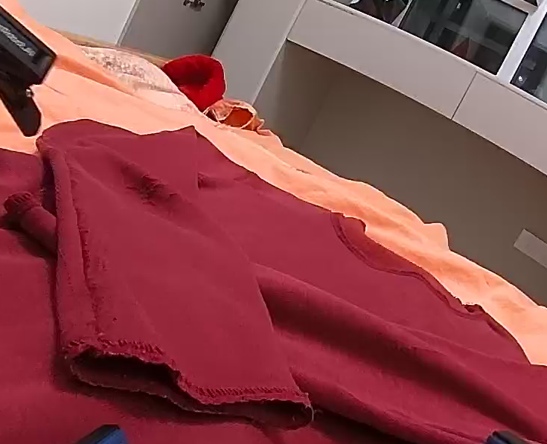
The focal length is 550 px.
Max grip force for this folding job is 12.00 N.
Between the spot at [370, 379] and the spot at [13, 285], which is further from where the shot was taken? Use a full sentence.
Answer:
Checking the spot at [13, 285] against the spot at [370, 379], the farther from the camera turns out to be the spot at [370, 379].
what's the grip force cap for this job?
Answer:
12.00 N
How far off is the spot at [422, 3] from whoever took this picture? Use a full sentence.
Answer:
Looking through the camera, the spot at [422, 3] is about 247 centimeters away.
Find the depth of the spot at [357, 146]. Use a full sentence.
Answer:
Along the camera's viewing axis, the spot at [357, 146] is 243 centimeters out.
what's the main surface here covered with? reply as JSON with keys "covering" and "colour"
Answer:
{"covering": "cloth sheet", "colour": "orange"}
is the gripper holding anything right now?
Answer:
No, nothing visible.
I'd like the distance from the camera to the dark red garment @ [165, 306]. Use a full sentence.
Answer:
The camera is separated from the dark red garment @ [165, 306] by 22 centimeters.
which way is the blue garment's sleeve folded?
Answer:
The garment isn't blue, it's dark red, and its sleeve is folded over the body toward the camera.
